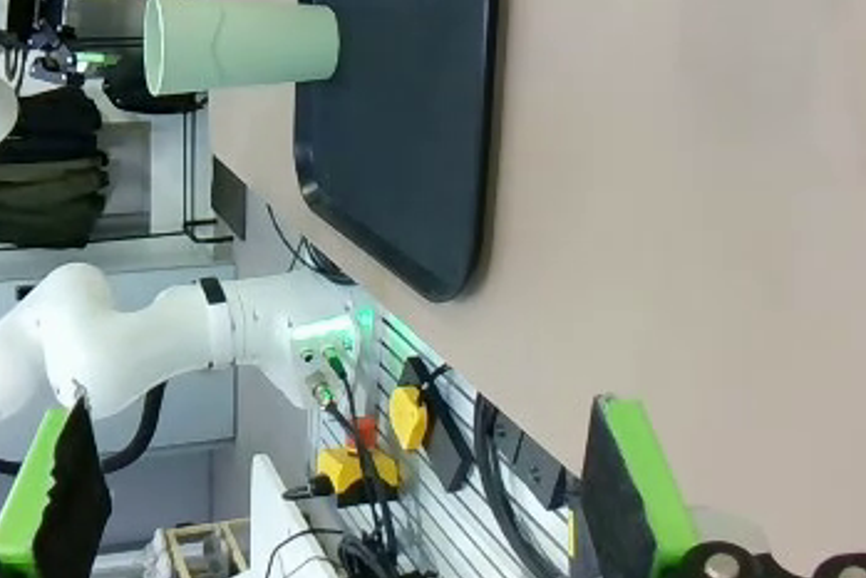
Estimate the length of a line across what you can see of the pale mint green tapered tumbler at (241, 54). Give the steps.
Actual size ≈ 6.8 cm
Edge pixels: (241, 3), (241, 85)
Size in pixels = 85 − 3 = 82 px
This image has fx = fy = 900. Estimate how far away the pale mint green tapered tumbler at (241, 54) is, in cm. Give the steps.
Depth = focal length × actual size / size in pixels = 900 × 6.8 / 82 = 74.6 cm
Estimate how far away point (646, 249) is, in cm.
41.9
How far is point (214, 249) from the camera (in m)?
4.665
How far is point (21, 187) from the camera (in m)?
4.057
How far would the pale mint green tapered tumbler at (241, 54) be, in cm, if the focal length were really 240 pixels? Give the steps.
Depth = focal length × actual size / size in pixels = 240 × 6.8 / 82 = 19.9 cm
